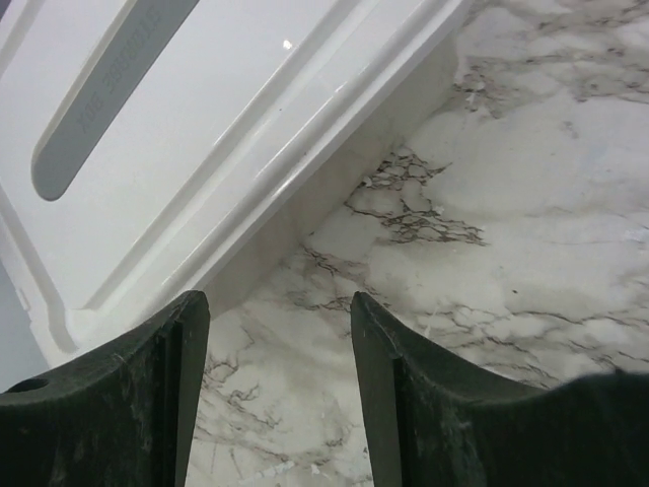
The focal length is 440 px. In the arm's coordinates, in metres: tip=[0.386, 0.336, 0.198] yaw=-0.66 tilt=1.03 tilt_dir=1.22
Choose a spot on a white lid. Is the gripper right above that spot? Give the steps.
White lid: at (274, 71)
Spot straight below the gripper: (402, 290)
Error right in the image ≈ -0.009 m
Error up in the image ≈ 0.089 m
Image right, in the arm's axes = (cos(yaw), sin(yaw)) = (cos(-0.66), sin(-0.66)) = (0.790, -0.613)
Image up, in the arm's axes = (-sin(yaw), cos(yaw)) = (0.613, 0.790)
Move = error right * image right + error up * image up = -0.009 * (0.790, -0.613) + 0.089 * (0.613, 0.790) = (0.047, 0.076) m
Target = tip + move = (0.386, 0.336) + (0.047, 0.076) = (0.433, 0.412) m
Distance to move = sqrt(0.047^2 + 0.076^2) = 0.089 m
Lined up (within 0.02 m)? 0.089 >= 0.02, so no
